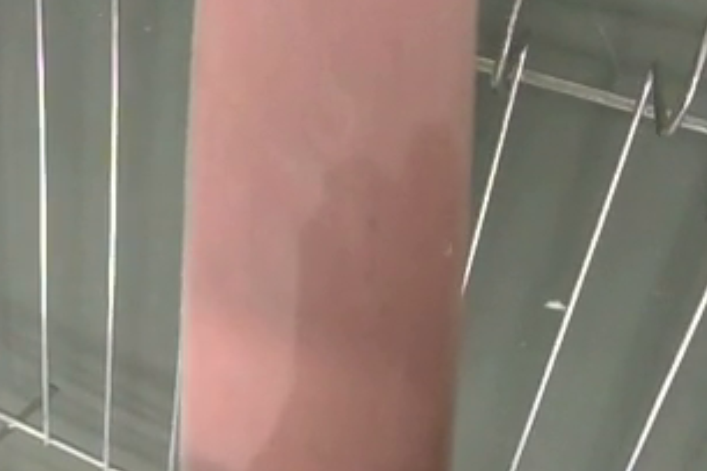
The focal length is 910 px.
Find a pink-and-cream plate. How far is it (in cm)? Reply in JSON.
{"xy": [321, 237], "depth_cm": 5.9}
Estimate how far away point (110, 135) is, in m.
0.315
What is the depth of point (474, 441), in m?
0.305
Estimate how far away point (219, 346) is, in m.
0.062
